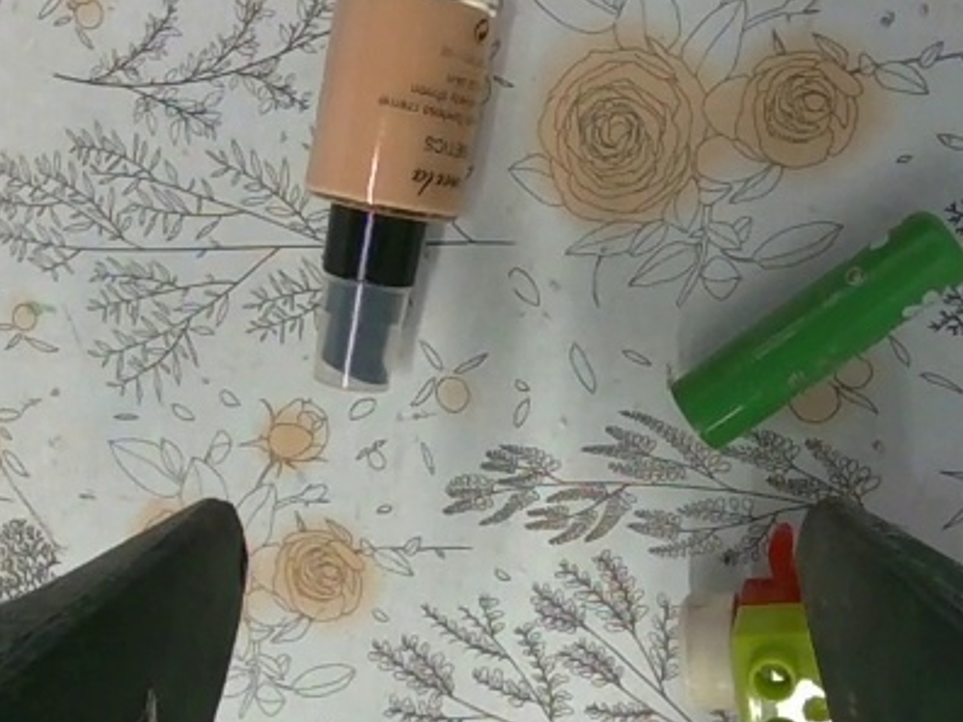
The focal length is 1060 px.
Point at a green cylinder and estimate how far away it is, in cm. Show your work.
Location: (854, 305)
Endpoints: (686, 421), (955, 237)
Size in pixels = √((955 - 686)² + (421 - 237)²) = 326 px
Physical size ≈ 6.9 cm
Distance from the camera = focal length × physical size / size in pixels = 1060 × 6.9 / 326 = 22.4 cm
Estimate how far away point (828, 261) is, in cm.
24.1
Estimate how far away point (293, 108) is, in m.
0.272
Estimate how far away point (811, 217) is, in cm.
24.1
